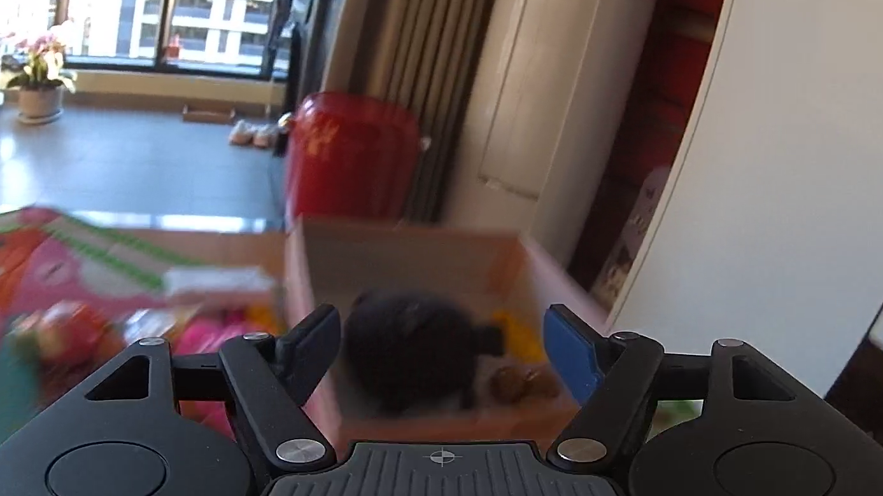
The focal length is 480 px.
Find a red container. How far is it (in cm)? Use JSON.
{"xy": [352, 149], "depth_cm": 86.9}
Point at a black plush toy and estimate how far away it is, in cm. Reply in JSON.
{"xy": [412, 348], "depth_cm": 25.1}
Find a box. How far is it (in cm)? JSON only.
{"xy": [335, 259], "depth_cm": 34.4}
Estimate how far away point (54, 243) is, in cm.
29.7
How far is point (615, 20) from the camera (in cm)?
83.5
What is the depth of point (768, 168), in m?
0.598
